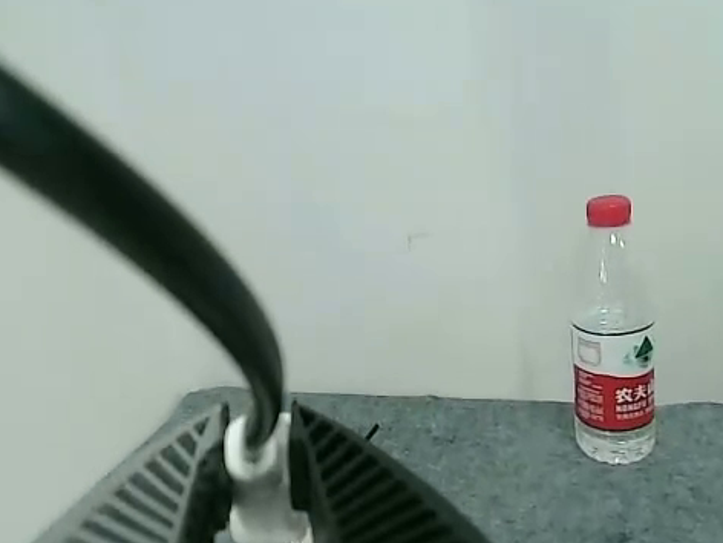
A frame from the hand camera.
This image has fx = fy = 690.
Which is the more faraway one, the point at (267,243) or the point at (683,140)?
The point at (267,243).
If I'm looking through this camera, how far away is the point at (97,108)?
Roughly 73.3 centimetres.
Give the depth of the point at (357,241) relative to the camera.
Roughly 73.4 centimetres.
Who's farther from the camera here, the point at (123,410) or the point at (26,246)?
The point at (123,410).
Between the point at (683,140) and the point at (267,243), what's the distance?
Roughly 41.5 centimetres.
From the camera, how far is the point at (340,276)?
Roughly 75.5 centimetres.
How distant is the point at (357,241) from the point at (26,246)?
Roughly 33.0 centimetres.
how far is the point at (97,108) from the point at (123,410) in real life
Roughly 33.2 centimetres.
